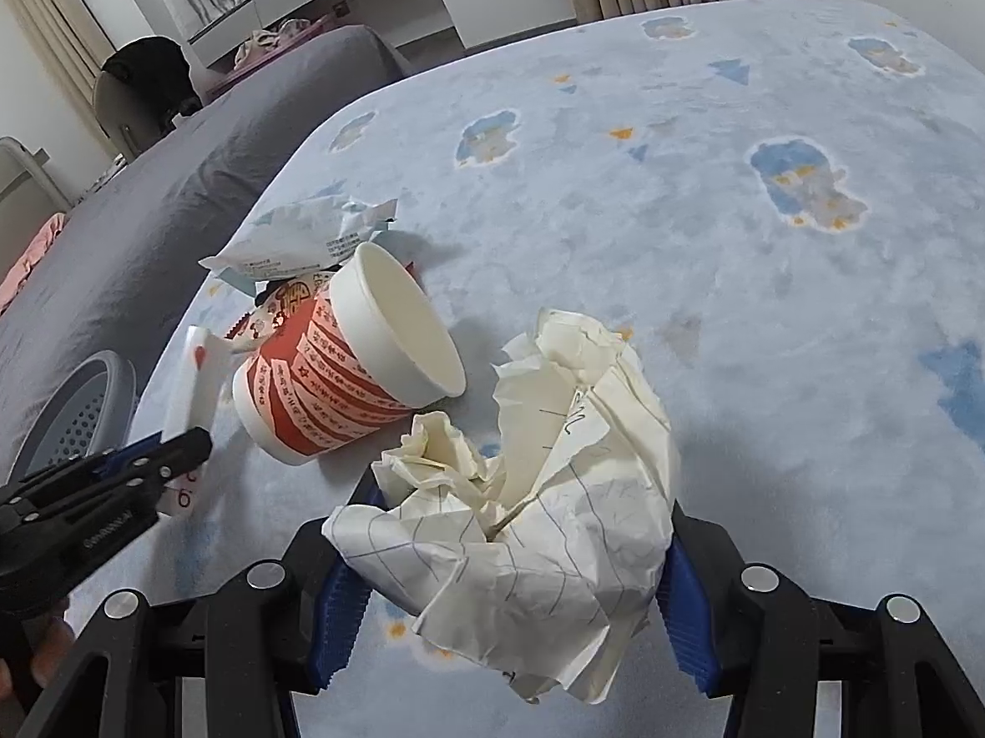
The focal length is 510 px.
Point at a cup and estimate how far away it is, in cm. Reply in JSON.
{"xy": [367, 353], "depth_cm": 17.0}
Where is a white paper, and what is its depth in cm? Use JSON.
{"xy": [525, 560], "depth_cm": 8.0}
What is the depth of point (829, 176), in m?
0.22
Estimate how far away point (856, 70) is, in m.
0.28
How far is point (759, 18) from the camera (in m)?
0.38
